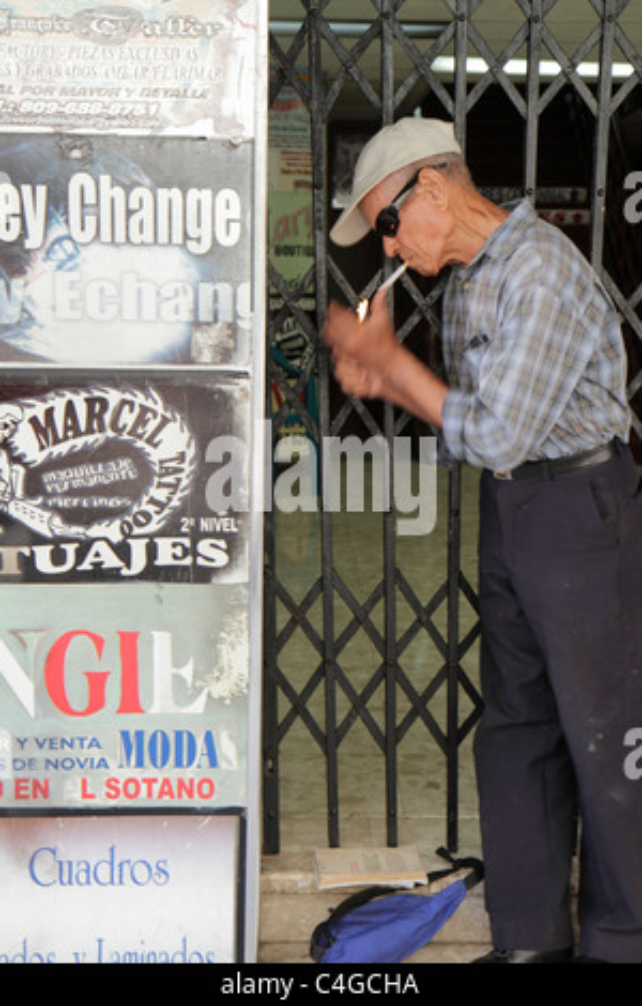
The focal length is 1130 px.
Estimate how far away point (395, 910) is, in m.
2.50
